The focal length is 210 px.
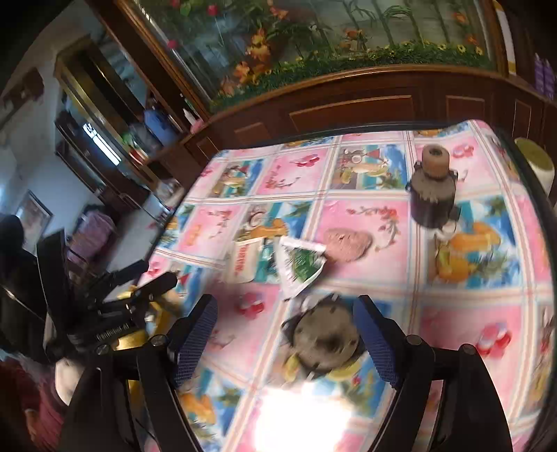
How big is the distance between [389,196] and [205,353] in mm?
345

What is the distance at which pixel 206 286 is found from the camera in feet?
1.09

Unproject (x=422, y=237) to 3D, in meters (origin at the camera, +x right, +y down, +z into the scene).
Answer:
(0.170, -0.002, 0.224)

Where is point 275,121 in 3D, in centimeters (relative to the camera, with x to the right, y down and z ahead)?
(-5.3, -69.6, 112.8)

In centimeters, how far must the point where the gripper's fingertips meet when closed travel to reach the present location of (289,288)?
11.2

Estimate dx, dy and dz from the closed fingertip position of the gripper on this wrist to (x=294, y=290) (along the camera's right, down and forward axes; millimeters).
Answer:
(10, 20, 107)

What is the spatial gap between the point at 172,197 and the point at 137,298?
1.91 meters

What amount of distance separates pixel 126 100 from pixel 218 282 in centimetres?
231.0

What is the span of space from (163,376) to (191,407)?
264mm

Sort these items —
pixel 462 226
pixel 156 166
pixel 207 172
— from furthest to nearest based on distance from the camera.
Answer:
pixel 156 166 > pixel 207 172 > pixel 462 226

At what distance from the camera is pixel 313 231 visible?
304mm

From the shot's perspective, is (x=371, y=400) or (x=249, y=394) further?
(x=249, y=394)

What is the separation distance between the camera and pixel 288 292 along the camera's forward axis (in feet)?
0.78

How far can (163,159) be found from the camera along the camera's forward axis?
1470 millimetres

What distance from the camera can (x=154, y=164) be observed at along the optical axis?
1.70 m

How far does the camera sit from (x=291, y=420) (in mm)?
168

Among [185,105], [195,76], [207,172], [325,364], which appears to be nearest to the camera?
[325,364]

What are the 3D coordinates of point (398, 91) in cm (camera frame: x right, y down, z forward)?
(54.4, -70.4, 72.7)

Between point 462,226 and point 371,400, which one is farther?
point 462,226

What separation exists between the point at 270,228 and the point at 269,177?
13.9 cm

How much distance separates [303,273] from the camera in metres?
0.23

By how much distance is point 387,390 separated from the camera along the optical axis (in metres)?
0.15

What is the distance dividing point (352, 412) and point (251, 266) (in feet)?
0.76

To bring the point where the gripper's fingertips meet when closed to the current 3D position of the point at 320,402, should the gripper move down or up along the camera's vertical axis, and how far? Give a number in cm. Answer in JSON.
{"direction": "down", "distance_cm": 13.1}

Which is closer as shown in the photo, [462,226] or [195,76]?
[462,226]

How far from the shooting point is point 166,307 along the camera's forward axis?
344mm

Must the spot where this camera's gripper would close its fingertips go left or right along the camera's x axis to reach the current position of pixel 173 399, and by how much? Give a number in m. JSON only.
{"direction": "left", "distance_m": 0.036}
